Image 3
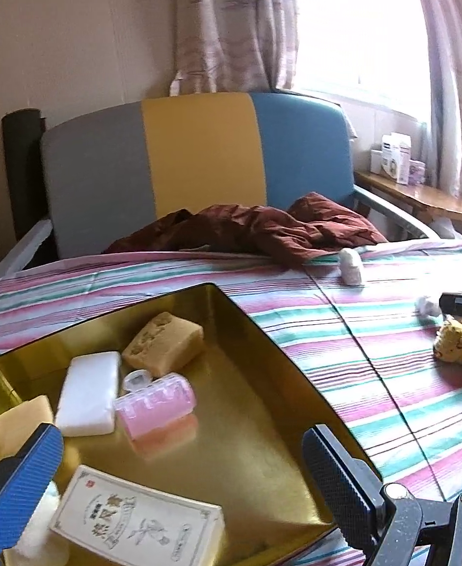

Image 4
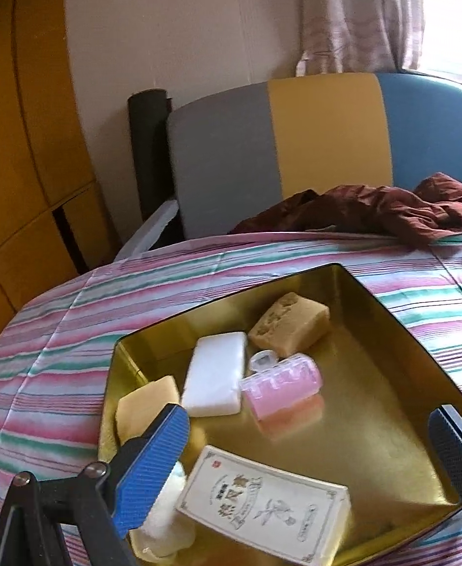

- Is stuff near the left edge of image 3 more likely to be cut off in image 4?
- no
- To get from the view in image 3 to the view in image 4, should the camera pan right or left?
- left
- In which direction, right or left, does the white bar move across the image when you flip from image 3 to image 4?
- right
